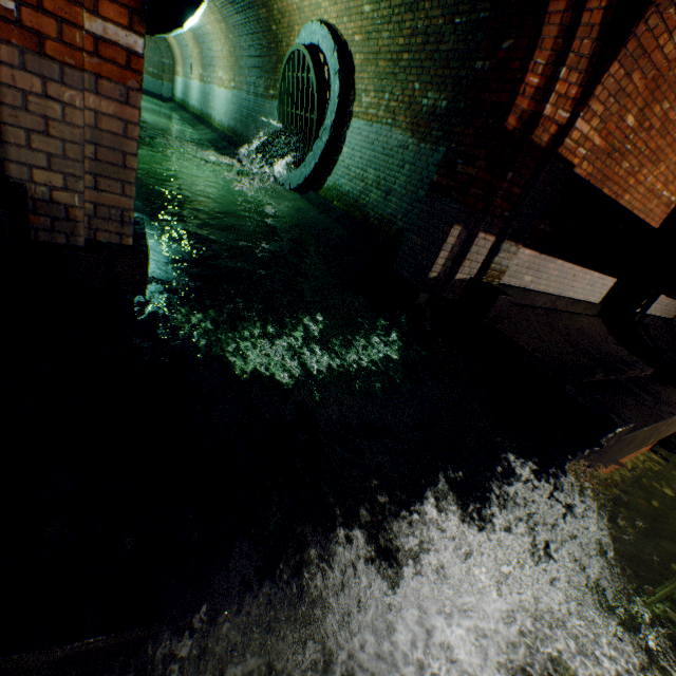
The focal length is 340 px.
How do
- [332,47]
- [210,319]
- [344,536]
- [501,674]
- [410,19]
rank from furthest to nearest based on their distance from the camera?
[332,47]
[501,674]
[410,19]
[210,319]
[344,536]

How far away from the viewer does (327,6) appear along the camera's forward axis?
22.3ft

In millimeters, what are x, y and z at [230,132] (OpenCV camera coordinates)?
(-4460, -8547, 14062)

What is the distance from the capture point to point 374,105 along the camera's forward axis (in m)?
6.27

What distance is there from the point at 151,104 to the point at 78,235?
30.2m

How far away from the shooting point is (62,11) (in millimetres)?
1698

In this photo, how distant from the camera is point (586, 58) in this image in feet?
10.7

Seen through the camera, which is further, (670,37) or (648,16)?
(670,37)

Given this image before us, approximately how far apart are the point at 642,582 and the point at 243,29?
2010 centimetres

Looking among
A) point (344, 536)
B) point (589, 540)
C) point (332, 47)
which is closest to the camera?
point (344, 536)

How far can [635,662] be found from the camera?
22.6ft

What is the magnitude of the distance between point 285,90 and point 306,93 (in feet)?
4.93

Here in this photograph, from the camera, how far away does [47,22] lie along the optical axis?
1696mm

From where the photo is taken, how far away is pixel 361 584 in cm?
313

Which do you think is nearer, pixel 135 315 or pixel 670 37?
pixel 135 315

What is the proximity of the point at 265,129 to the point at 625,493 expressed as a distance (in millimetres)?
16062

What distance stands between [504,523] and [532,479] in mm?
1453

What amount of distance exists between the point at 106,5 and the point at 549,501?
19.5 ft

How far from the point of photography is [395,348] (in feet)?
12.2

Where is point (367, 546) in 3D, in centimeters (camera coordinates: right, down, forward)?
(20, 142, 230)

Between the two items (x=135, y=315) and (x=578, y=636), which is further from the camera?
(x=578, y=636)

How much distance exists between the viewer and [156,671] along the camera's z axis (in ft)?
4.24

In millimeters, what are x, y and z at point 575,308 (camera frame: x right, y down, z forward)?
(4544, -557, 6477)
